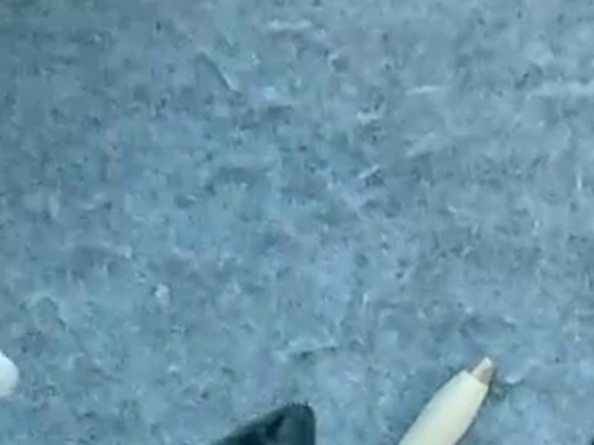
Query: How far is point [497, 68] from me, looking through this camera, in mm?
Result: Somewhere near 227 millimeters.
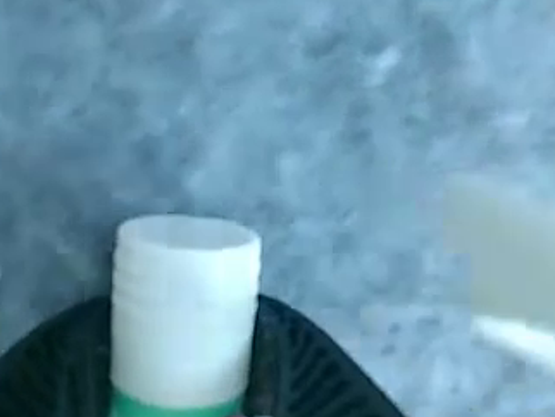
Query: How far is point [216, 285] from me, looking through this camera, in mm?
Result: Somewhere near 109 millimeters.
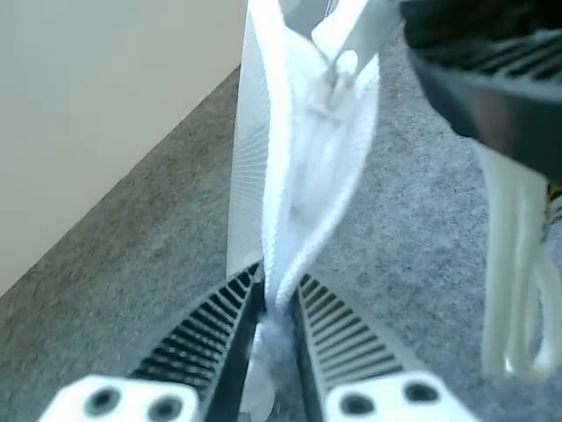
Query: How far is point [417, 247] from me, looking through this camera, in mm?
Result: Somewhere near 261 millimeters.
